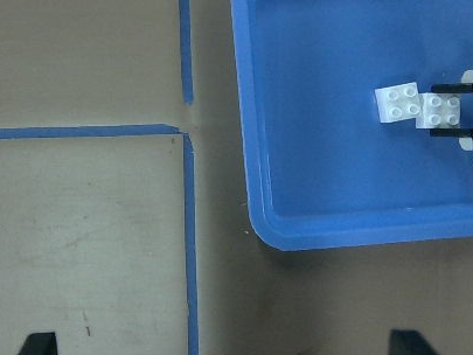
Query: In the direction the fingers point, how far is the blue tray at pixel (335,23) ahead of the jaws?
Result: 36.5 centimetres in the pointing direction.
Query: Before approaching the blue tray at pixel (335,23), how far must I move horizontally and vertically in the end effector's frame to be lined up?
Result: The gripper should go 13.1 centimetres to the right and 13.1 centimetres up.
